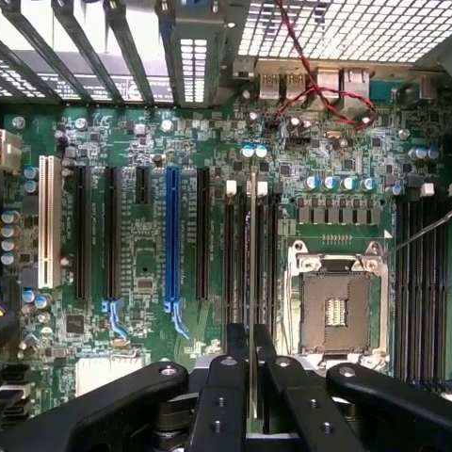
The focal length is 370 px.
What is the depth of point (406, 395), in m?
0.091
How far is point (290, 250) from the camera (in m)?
0.262
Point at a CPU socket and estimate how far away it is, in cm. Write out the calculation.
Location: (338, 306)
Opposite edges: (282, 303), (388, 305)
Size in the image = sqrt((388 - 282)^2 + (305 - 303)^2) = 106 px
Actual size: about 7.8 cm
Distance = focal length * actual size / size in the image = 370 * 7.8 / 106 = 27.2 cm
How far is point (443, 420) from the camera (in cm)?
7.9
